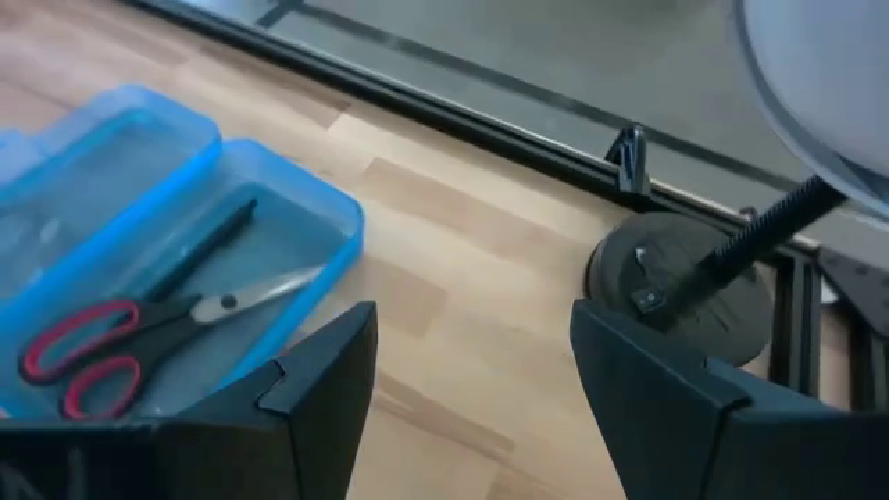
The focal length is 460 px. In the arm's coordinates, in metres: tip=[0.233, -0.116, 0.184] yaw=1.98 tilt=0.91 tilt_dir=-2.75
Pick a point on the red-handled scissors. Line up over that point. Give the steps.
Red-handled scissors: at (164, 324)
Spot straight below the gripper: (452, 447)
Error right in the image ≈ -0.186 m
Error up in the image ≈ 0.067 m
Image right, in the arm's axes = (cos(yaw), sin(yaw)) = (cos(1.98), sin(1.98)) = (-0.398, 0.917)
Image up, in the arm's axes = (-sin(yaw), cos(yaw)) = (-0.917, -0.398)
Move = error right × image right + error up × image up = -0.186 × (-0.398, 0.917) + 0.067 × (-0.917, -0.398) = (0.013, -0.197) m
Goal = tip + move = (0.233, -0.116) + (0.013, -0.197) = (0.246, -0.313) m
Length of the move = √(0.013² + (-0.197)²) = 0.197 m
Lined up before the move (within 0.02 m)? 0.197 ≥ 0.02, so no
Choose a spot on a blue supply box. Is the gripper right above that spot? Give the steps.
Blue supply box: at (128, 179)
Spot straight below the gripper: (452, 447)
Error right in the image ≈ -0.264 m
Error up in the image ≈ 0.197 m
Image right, in the arm's axes = (cos(yaw), sin(yaw)) = (cos(1.98), sin(1.98)) = (-0.398, 0.917)
Image up, in the arm's axes = (-sin(yaw), cos(yaw)) = (-0.917, -0.398)
Move = error right × image right + error up × image up = -0.264 × (-0.398, 0.917) + 0.197 × (-0.917, -0.398) = (-0.076, -0.320) m
Goal = tip + move = (0.233, -0.116) + (-0.076, -0.320) = (0.157, -0.436) m
Length of the move = √((-0.076)² + (-0.320)²) = 0.329 m
Lined up (within 0.02 m)? 0.329 ≥ 0.02, so no
